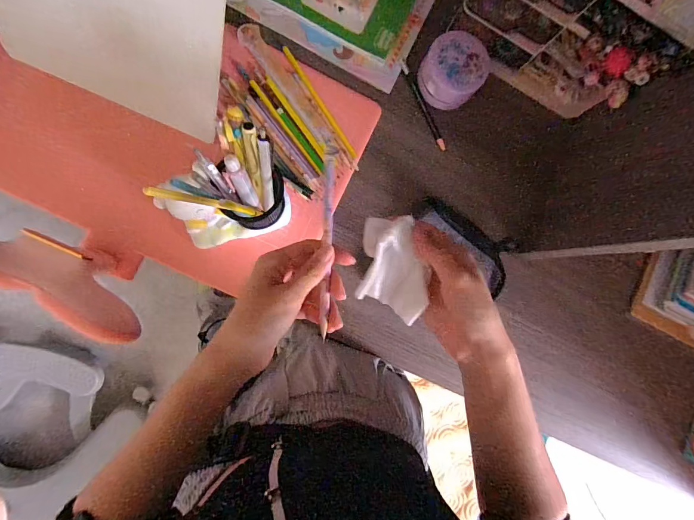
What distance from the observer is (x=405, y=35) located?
517mm

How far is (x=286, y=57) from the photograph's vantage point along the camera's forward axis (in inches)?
19.42

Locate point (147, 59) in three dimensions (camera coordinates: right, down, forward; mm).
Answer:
(-224, -225, 412)

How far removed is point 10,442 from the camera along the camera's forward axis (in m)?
1.068

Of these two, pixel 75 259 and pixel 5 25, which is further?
pixel 5 25

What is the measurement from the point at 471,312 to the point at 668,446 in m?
0.537

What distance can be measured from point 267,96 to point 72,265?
301 mm

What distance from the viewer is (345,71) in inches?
20.12

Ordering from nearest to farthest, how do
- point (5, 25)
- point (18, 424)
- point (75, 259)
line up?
1. point (75, 259)
2. point (5, 25)
3. point (18, 424)

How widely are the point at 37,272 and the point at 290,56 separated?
0.389 m

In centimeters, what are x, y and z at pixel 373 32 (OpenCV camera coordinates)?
(3.7, -31.4, 50.6)

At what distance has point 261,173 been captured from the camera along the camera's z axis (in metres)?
0.388

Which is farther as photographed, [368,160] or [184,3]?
[368,160]

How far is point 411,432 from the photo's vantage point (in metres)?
0.376

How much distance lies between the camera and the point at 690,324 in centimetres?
55.1

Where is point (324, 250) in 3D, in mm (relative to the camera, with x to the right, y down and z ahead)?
(-17, -8, 282)

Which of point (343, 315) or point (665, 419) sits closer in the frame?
point (343, 315)

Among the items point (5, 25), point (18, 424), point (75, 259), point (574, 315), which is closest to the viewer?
point (75, 259)

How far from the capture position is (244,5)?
19.08 inches

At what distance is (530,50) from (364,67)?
0.707ft

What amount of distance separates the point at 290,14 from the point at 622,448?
0.790m

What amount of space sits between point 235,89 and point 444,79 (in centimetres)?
27.3

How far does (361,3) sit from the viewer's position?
19.54 inches
